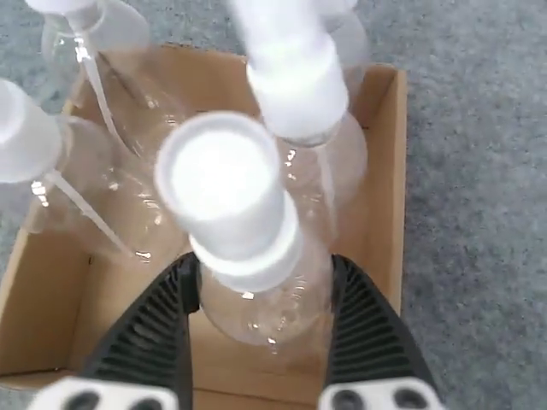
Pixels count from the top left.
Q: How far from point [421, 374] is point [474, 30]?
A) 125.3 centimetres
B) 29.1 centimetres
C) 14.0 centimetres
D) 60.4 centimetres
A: B) 29.1 centimetres
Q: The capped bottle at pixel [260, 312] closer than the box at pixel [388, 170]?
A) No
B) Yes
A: B) Yes
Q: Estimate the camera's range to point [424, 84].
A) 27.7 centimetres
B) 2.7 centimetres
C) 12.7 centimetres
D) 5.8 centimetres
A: A) 27.7 centimetres
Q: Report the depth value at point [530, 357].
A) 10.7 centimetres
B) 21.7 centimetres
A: B) 21.7 centimetres
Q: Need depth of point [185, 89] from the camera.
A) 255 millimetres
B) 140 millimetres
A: A) 255 millimetres
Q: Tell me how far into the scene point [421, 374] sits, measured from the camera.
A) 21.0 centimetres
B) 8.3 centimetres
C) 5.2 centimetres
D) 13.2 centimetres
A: B) 8.3 centimetres
